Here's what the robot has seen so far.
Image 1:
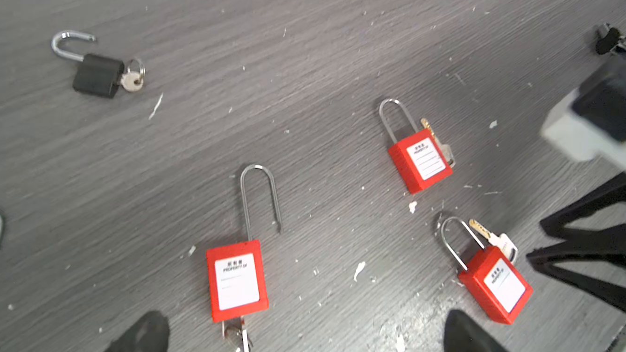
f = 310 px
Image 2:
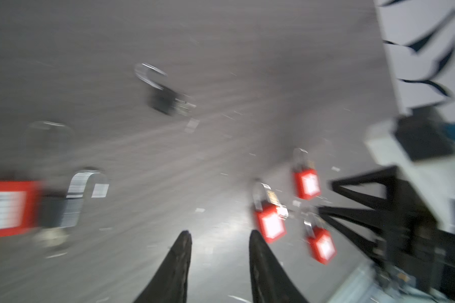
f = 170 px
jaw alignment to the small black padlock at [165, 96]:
6.9 cm to the left, 4.0 cm up
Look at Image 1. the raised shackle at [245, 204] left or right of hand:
left
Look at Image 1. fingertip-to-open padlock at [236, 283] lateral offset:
4.3 cm to the left
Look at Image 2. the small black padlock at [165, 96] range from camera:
22.8 cm
